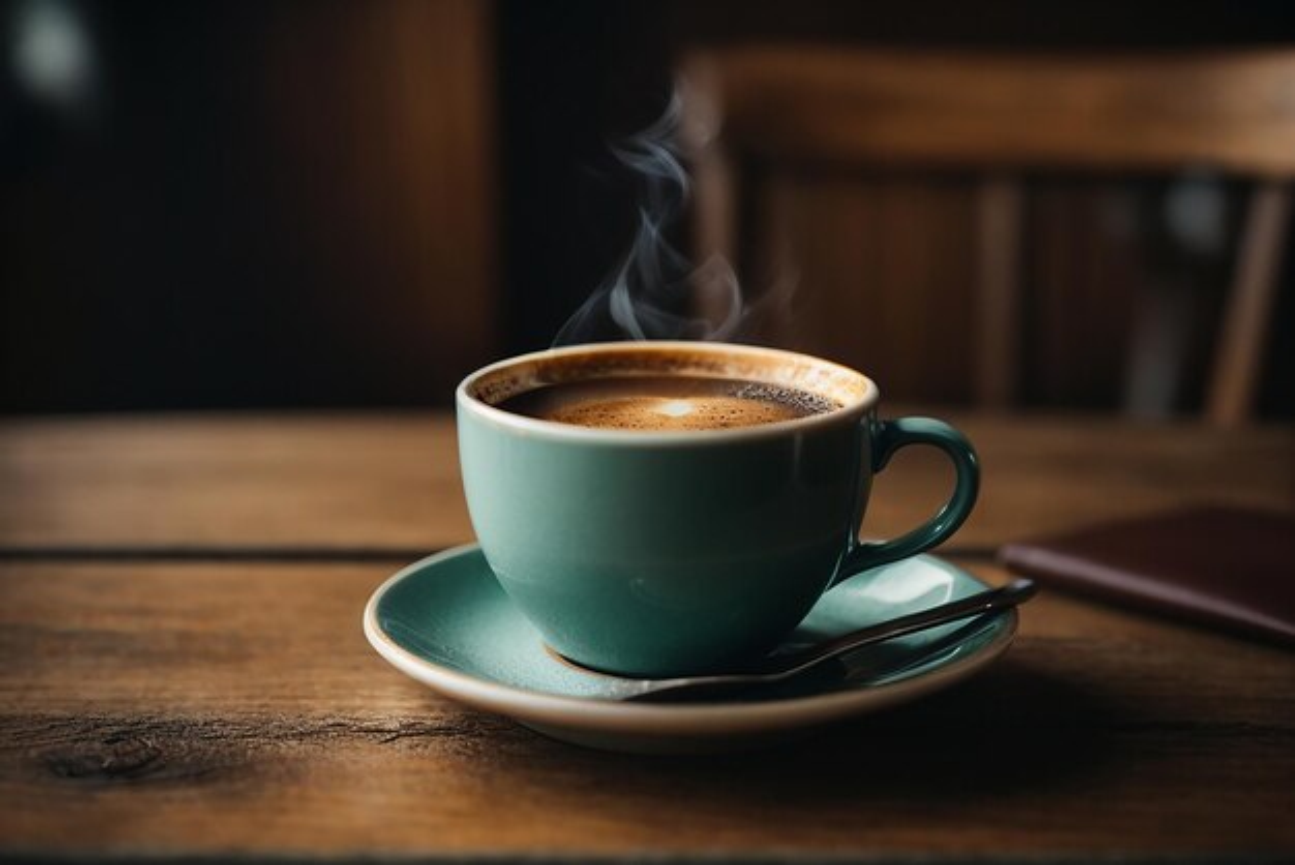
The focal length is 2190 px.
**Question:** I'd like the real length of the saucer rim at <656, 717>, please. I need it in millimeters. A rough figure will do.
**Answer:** Approximately 134mm.

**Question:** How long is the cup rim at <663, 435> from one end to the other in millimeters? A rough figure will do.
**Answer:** Approximately 100mm.

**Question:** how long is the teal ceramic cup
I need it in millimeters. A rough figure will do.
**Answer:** Approximately 117mm.

